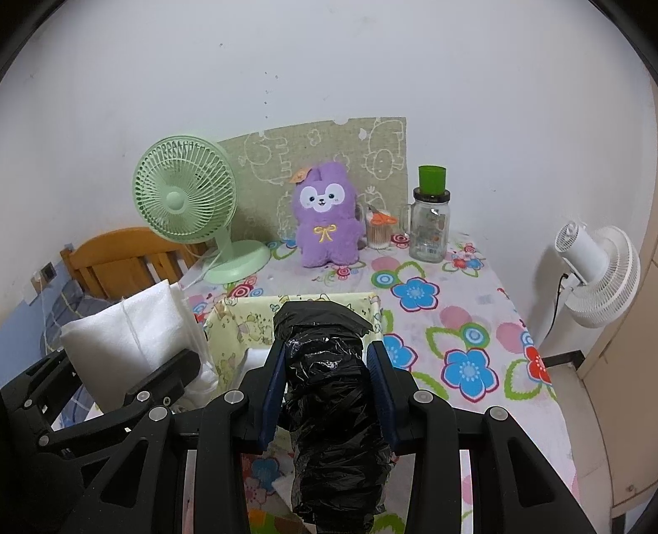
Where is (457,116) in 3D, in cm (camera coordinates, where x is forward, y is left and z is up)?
(44.5, -28.0, 33.7)

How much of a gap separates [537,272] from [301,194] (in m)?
0.728

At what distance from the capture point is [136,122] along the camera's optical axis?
49.0 cm

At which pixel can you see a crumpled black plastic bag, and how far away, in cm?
(330, 398), 9.6 cm

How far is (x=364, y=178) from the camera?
55.5 centimetres

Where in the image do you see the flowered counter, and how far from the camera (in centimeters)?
(476, 314), 35.2 centimeters

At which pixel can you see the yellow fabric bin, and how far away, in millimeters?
(230,319), 304 millimeters

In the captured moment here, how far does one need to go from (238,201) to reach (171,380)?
1.904ft

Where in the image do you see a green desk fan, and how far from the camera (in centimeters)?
(186,198), 37.8 centimeters

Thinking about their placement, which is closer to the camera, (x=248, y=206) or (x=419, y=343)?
(x=419, y=343)

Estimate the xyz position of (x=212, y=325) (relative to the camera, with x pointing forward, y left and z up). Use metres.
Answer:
(0.272, 0.136, -0.067)

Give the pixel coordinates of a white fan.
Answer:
(601, 273)

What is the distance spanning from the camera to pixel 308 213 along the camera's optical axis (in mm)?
503

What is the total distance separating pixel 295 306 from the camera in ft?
0.421

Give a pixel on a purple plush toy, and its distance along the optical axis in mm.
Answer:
(328,219), 492 mm

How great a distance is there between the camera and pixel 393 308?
0.395 metres

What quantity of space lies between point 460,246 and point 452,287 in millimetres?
160

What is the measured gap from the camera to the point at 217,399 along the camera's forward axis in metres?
0.070

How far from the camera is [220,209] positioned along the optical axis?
1.371ft

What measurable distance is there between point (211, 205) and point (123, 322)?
0.344m

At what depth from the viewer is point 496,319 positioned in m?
0.337

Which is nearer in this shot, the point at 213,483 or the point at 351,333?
the point at 213,483
